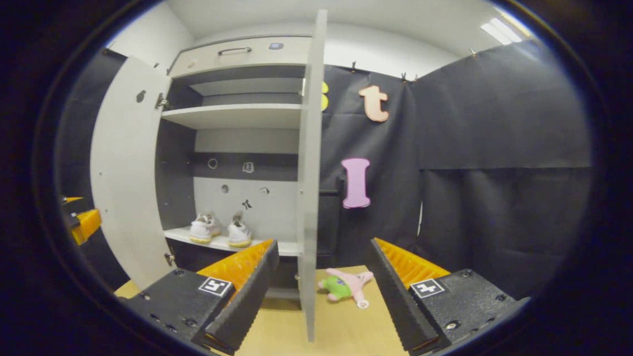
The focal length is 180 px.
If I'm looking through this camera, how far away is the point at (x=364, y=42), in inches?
Roughly 40.8 inches
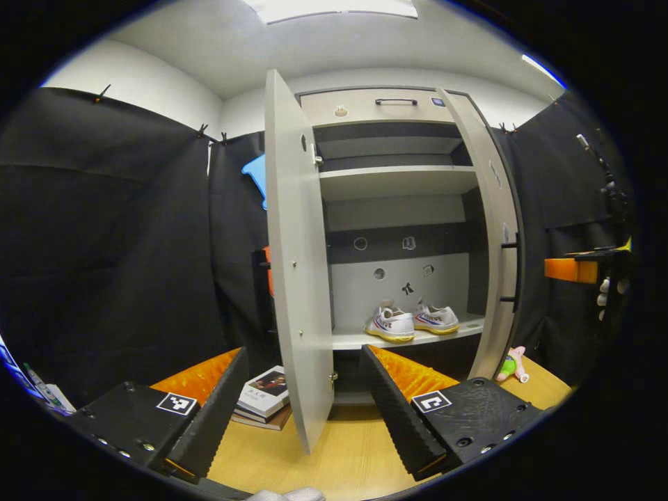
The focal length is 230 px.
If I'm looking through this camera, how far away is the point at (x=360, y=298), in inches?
Roughly 27.4 inches
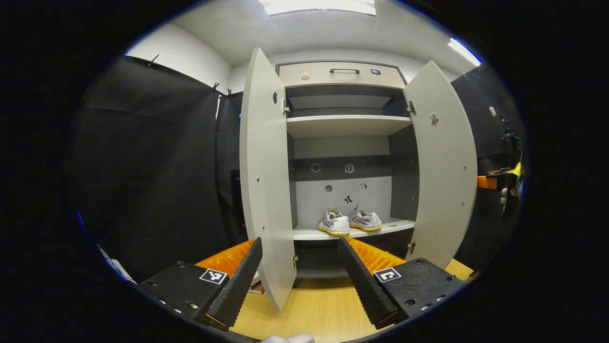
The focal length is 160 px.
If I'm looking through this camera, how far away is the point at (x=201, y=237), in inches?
Roughly 26.9 inches
